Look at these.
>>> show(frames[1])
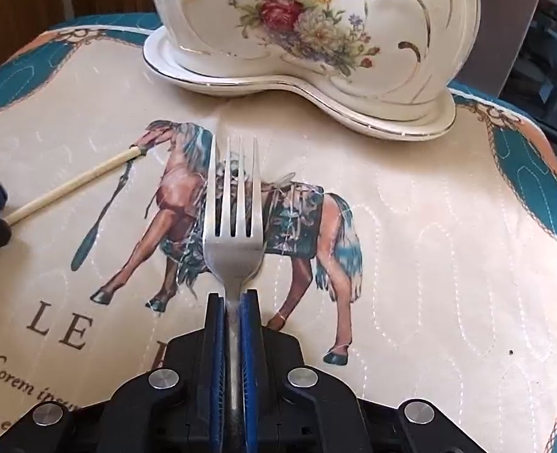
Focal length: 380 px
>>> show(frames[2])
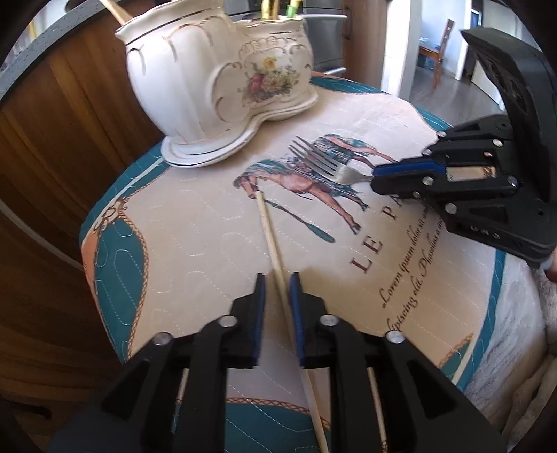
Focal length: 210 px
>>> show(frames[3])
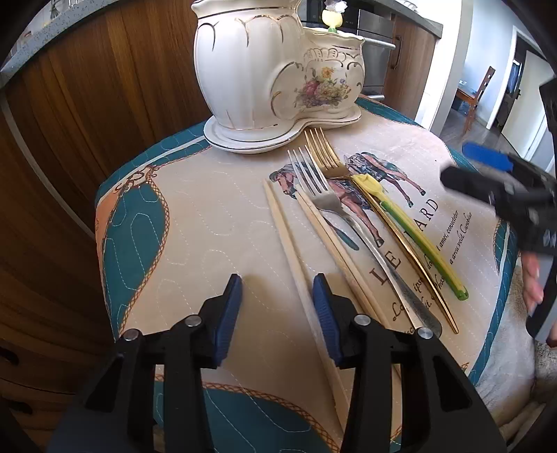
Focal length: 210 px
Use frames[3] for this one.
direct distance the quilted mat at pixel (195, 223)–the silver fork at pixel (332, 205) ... 11 cm
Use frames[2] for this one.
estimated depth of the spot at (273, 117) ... 20 cm
